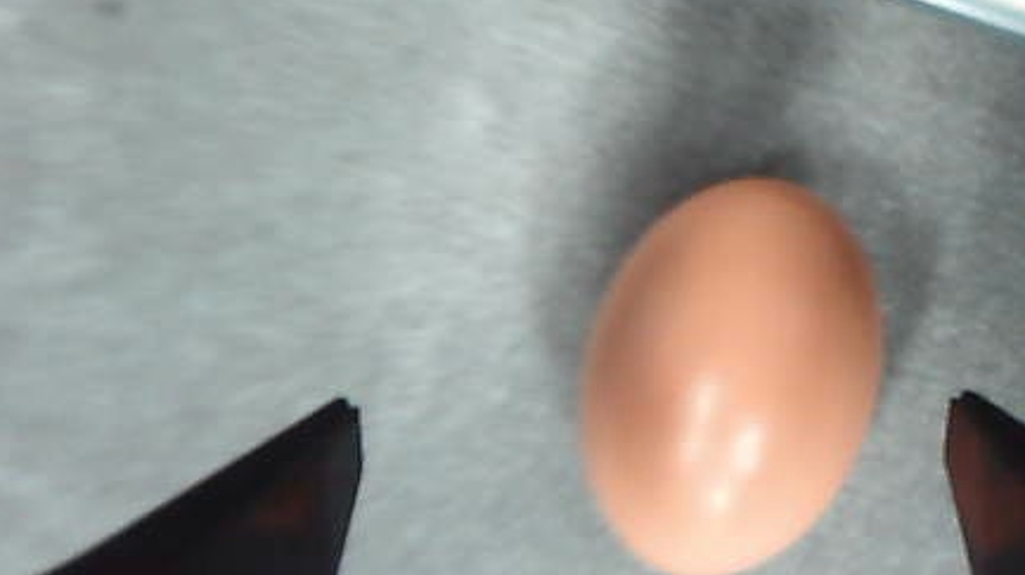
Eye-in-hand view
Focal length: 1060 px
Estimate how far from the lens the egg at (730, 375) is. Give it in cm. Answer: Estimated at 14.8 centimeters.
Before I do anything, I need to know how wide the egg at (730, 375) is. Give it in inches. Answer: About 1.7 inches.
